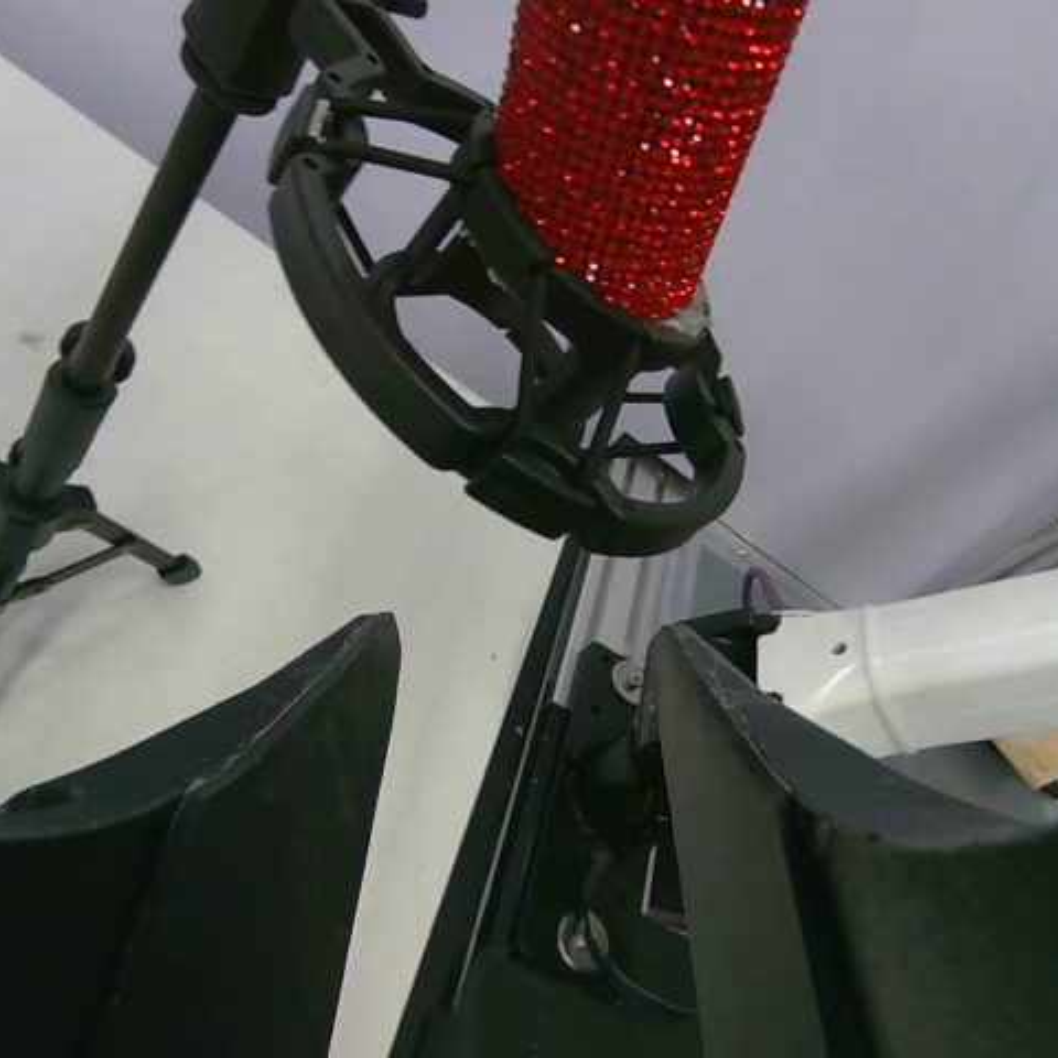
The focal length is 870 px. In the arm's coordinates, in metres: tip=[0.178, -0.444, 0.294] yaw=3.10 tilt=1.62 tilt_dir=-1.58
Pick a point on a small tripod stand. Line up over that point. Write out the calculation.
Small tripod stand: at (16, 497)
Where the gripper would land: (132, 995)
Gap right in the image ≈ -0.104 m
Gap up in the image ≈ 0.119 m
Image right, in the arm's axes = (cos(yaw), sin(yaw)) = (cos(3.10), sin(3.10)) = (-0.999, 0.042)
Image up, in the arm's axes = (-sin(yaw), cos(yaw)) = (-0.042, -0.999)
Move = gap right × image right + gap up × image up = -0.104 × (-0.999, 0.042) + 0.119 × (-0.042, -0.999) = (0.099, -0.123) m
Target = tip + move = (0.178, -0.444) + (0.099, -0.123) = (0.277, -0.567) m
Length of the move = √(0.099² + (-0.123)²) = 0.158 m
Already lined up (within 0.02 m)? 0.158 ≥ 0.02, so no
